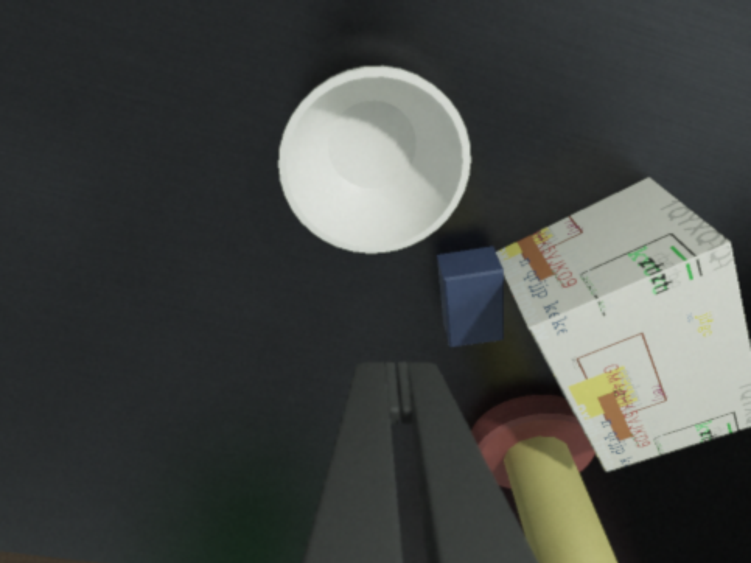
**Which side of the fingers is the surface at x=644, y=378 on, and how far over? [inches] Roughly is fine. Count right as positive.**
5

**What distance along the pointing axis separates the jaws from the bowl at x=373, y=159? [inches] Roughly is fine.**
6

**Must the end effector translate rightward to align with the block at pixel x=471, y=296?**
yes

**Can you tell how far the block at pixel x=471, y=296 is from the camera? [inches] Roughly is fine.**
10

**Check whether the end effector's approach axis comes within 2 inches of the surface at x=232, y=276.**
no

**How far forward along the gripper's axis does the box at pixel x=638, y=322 sit relative to the gripper's fingertips? [inches] Roughly is fine.**
3

**Q: how far are the fingertips from the surface at x=520, y=314? [inches] Roughly is fine.**
8

**how far is the surface at x=232, y=276 in front of gripper along the direction its pointing
[inches] Roughly is fine.**
6

